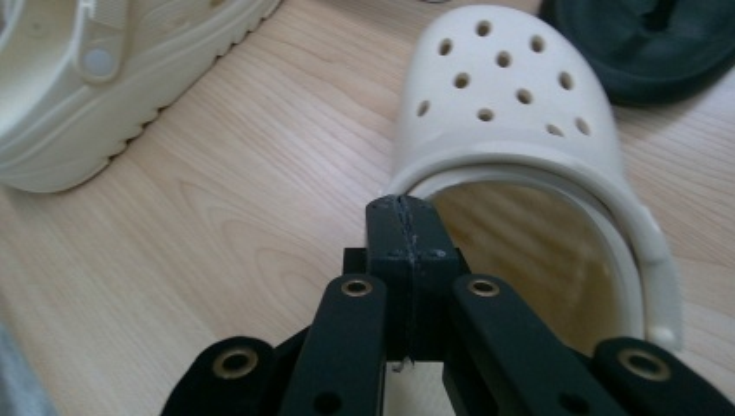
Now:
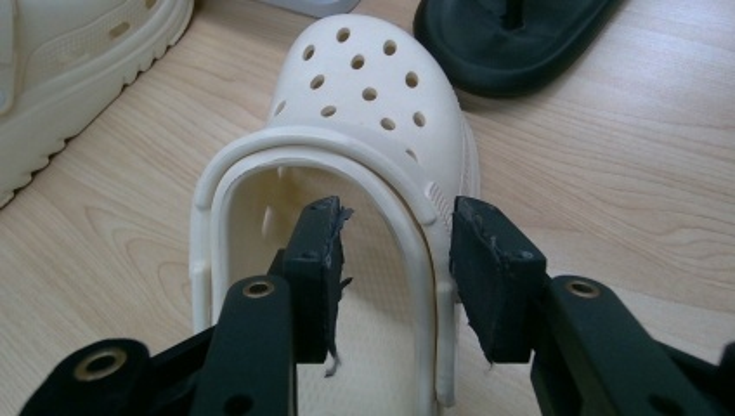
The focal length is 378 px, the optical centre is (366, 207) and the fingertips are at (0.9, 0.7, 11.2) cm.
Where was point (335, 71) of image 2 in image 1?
[480, 69]
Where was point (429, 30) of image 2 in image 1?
[559, 25]
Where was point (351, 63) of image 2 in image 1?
[496, 60]
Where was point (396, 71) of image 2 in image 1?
[548, 71]
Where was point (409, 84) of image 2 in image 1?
[564, 86]
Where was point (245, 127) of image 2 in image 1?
[346, 113]
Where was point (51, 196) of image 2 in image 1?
[144, 167]
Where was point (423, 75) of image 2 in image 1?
[578, 76]
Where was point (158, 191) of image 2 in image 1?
[254, 172]
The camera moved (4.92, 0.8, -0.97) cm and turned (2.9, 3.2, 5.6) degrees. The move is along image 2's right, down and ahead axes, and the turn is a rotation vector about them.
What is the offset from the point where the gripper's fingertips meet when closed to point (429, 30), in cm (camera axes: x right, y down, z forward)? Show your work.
Same point in image 1: (559, 25)
Lens distortion: small
Corrected for the turn = (559, 25) rotated by (-2.9, -3.2, -5.6) degrees = (512, 36)
Parallax in x = 512 − 429 = 83 px
Pixels from centre = 512 − 366 = 146 px
Depth = (focal length × move right − pixels from centre × move ahead) ÷ parallax = (378 × 4.92 − 146 × (-0.97)) ÷ 83 = (1859.76 − (-141.62)) ÷ 83 = 2001.38 ÷ 83 = 24.1 cm
Right of the camera = (x − centre x) × depth ÷ focal length = (429 − 366) × 24.1 ÷ 378 = 4.0 cm
Down from the camera = (y − centre y) × depth ÷ focal length = (30 − 207) × 24.1 ÷ 378 = -11.3 cm
Offset = (right, down, depth) − fingertips = (4.0, -11.3, 24.1) − (0.9, 0.7, 11.2) = (3.1, -12.0, 12.9) cm
Would closing now pinch that exact spot? no
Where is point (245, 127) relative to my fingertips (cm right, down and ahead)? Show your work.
Same point in image 1: (346, 113)
Lens distortion: small
Corrected for the turn = (346, 113) rotated by (-2.9, -3.2, -5.6) degrees = (317, 136)
Parallax in x = 317 − 245 = 72 px
Pixels from centre = 317 − 366 = -49 px
Depth = (focal length × move right − pixels from centre × move ahead) ÷ parallax = (378 × 4.92 − (-49) × (-0.97)) ÷ 72 = (1859.76 − 47.53) ÷ 72 = 1812.23 ÷ 72 = 25.2 cm
Right of the camera = (x − centre x) × depth ÷ focal length = (245 − 366) × 25.2 ÷ 378 = -8.1 cm
Down from the camera = (y − centre y) × depth ÷ focal length = (127 − 207) × 25.2 ÷ 378 = -5.3 cm
Offset = (right, down, depth) − fingertips = (-8.1, -5.3, 25.2) − (0.9, 0.7, 11.2) = (-9.0, -6.0, 14.0) cm
Would closing now pinch that exact spot? no
